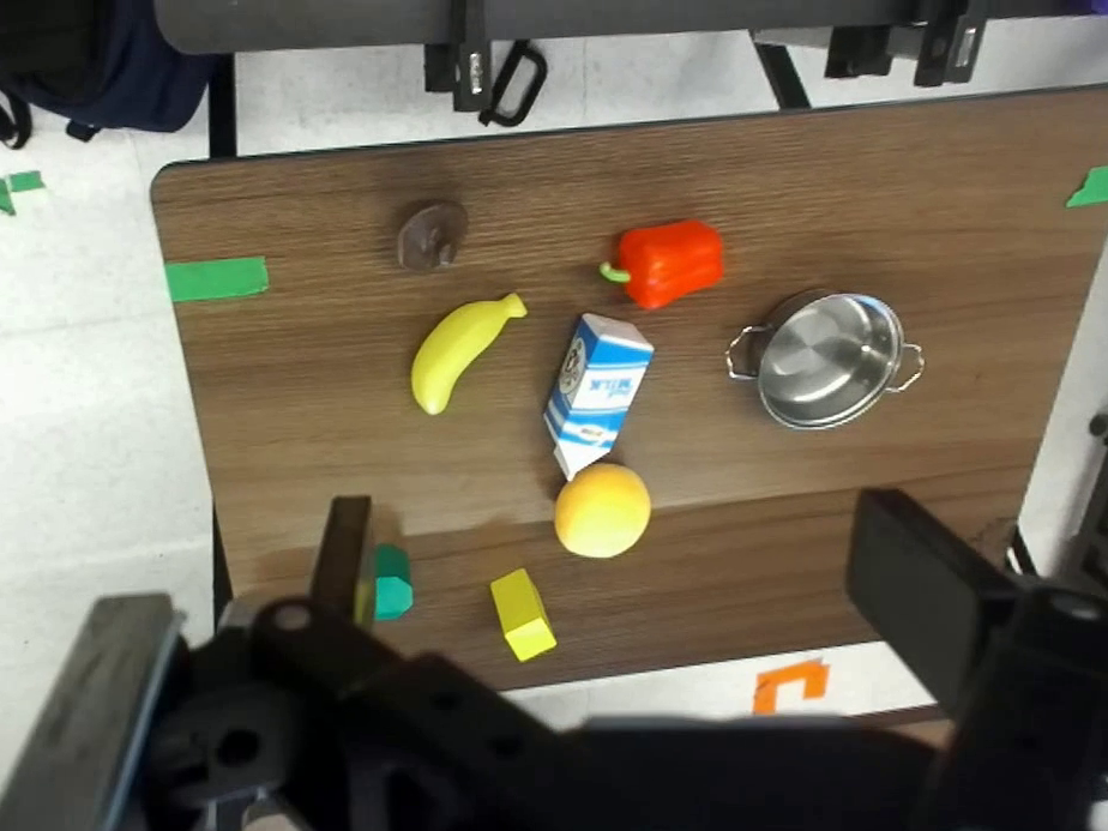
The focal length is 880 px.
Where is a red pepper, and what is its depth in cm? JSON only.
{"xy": [670, 262], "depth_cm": 54.5}
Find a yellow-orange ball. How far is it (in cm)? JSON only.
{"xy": [602, 513], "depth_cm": 64.2}
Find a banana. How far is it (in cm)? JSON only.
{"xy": [464, 349], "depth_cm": 57.3}
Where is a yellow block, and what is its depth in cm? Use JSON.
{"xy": [522, 613], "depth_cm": 67.2}
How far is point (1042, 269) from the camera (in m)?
0.614
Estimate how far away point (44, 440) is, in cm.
140.4
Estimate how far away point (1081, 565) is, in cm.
163.3
